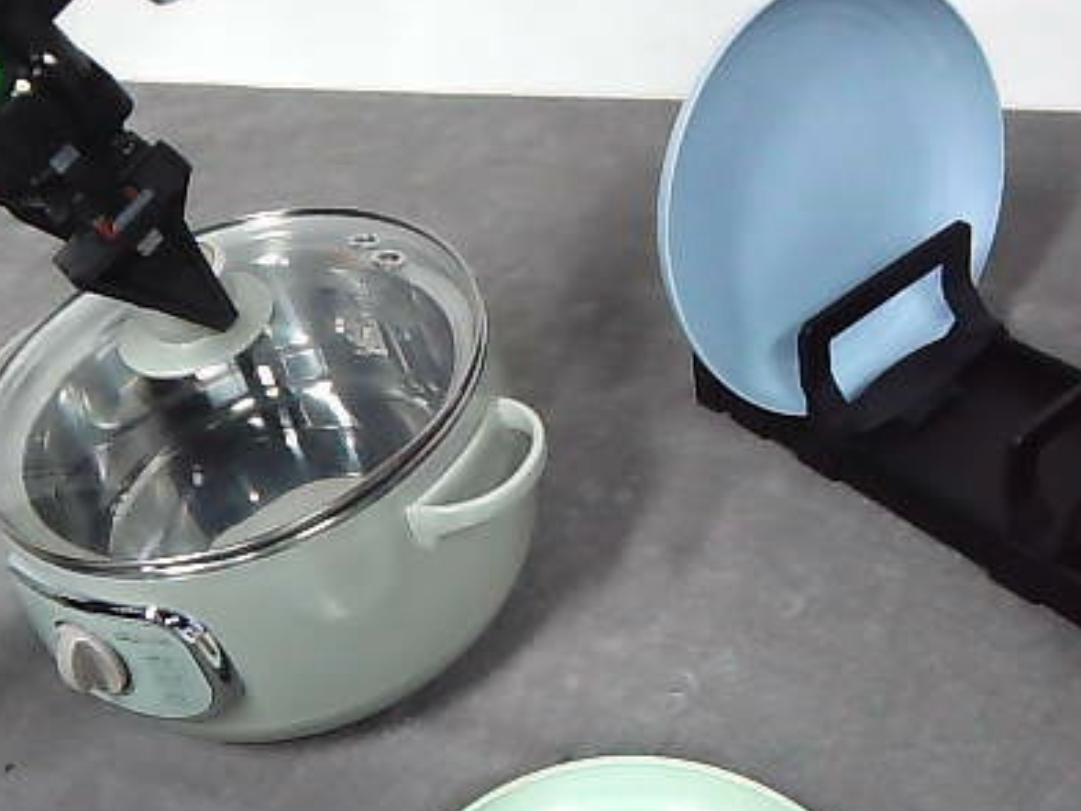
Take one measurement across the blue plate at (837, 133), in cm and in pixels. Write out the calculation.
Real size ≈ 19.1 cm
Edge pixels: (672, 299), (982, 52)
Size in pixels = √((982 - 672)² + (299 - 52)²) = 396 px
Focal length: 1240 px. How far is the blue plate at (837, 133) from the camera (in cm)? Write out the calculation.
Depth = focal length · real size / size in pixels = 1240 · 19.1 / 396 = 59.8 cm
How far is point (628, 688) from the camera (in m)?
0.559
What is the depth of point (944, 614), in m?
0.544
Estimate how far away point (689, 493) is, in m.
0.628
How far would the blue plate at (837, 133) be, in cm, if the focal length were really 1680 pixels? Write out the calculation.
Depth = focal length · real size / size in pixels = 1680 · 19.1 / 396 = 81.0 cm
